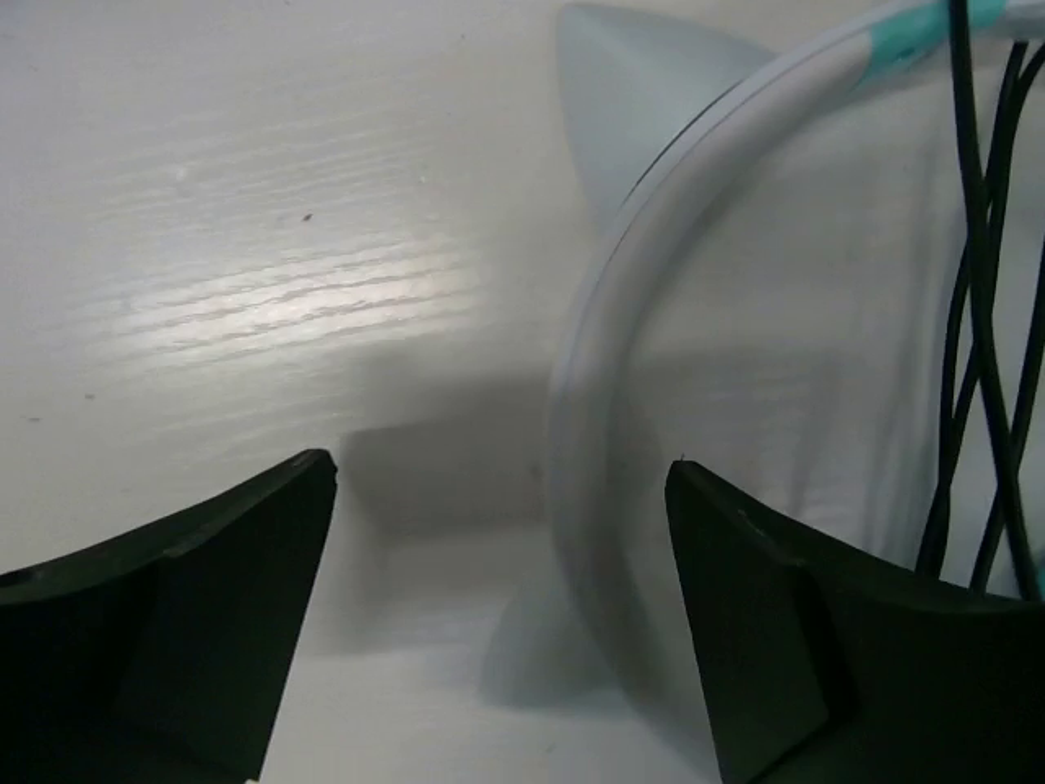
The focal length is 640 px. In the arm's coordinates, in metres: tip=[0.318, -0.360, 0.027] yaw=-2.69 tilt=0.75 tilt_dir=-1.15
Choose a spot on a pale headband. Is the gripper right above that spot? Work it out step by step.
Pale headband: pixel (596, 407)
Spot straight below the gripper: (496, 459)
Offset right in the image ≈ 0.024 m
Offset up in the image ≈ 0.013 m
Image right, in the arm's axes = (cos(yaw), sin(yaw)) = (cos(-2.69), sin(-2.69)) = (-0.900, -0.436)
Image up, in the arm's axes = (-sin(yaw), cos(yaw)) = (0.436, -0.900)
Move = offset right · image right + offset up · image up = 0.024 · (-0.900, -0.436) + 0.013 · (0.436, -0.900) = (-0.016, -0.022) m
Target = tip + move = (0.318, -0.360) + (-0.016, -0.022) = (0.302, -0.382) m
Length of the move = √((-0.016)² + (-0.022)²) = 0.027 m
Lined up (within 0.02 m)? 0.027 ≥ 0.02, so no
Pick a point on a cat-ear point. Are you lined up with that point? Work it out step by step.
Cat-ear point: pixel (627, 100)
Spot straight below the gripper: (496, 459)
Offset right in the image ≈ 0.029 m
Offset up in the image ≈ 0.085 m
Image right, in the arm's axes = (cos(yaw), sin(yaw)) = (cos(-2.69), sin(-2.69)) = (-0.900, -0.436)
Image up, in the arm's axes = (-sin(yaw), cos(yaw)) = (0.436, -0.900)
Move = offset right · image right + offset up · image up = 0.029 · (-0.900, -0.436) + 0.085 · (0.436, -0.900) = (0.011, -0.089) m
Target = tip + move = (0.318, -0.360) + (0.011, -0.089) = (0.329, -0.449) m
Length of the move = √(0.011² + (-0.089)²) = 0.090 m
Lined up (within 0.02 m)? 0.090 ≥ 0.02, so no
